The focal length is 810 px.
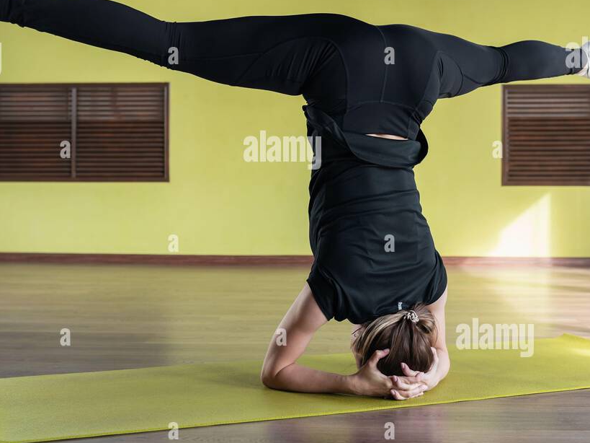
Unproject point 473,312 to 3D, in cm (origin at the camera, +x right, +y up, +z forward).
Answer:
(101, -51, 462)

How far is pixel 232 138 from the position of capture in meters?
7.12

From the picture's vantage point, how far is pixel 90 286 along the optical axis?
18.6 feet

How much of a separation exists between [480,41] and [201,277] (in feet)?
10.5

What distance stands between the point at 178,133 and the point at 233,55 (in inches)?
191

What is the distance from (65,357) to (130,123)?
409cm

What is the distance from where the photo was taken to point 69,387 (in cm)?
282

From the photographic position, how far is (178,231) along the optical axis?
7169 millimetres

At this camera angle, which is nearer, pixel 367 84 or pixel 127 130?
pixel 367 84

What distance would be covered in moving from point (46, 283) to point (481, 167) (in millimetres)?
3731

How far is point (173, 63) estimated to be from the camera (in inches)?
89.9

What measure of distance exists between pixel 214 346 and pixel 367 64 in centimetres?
164

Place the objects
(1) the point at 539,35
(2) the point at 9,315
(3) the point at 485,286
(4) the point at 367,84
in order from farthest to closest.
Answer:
(1) the point at 539,35
(3) the point at 485,286
(2) the point at 9,315
(4) the point at 367,84

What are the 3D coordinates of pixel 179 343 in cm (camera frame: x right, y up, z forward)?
(-52, -55, 366)

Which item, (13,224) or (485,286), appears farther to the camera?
(13,224)

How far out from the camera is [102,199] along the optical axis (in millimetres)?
7180

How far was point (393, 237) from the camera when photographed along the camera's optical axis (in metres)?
2.68

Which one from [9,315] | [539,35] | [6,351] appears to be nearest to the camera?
[6,351]

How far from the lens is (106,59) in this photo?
7.12m

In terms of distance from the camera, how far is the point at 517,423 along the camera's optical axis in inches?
94.9

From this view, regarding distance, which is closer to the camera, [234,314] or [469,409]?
[469,409]

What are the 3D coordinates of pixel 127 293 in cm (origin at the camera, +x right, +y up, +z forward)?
(-110, -47, 534)

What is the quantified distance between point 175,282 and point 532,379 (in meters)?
3.43
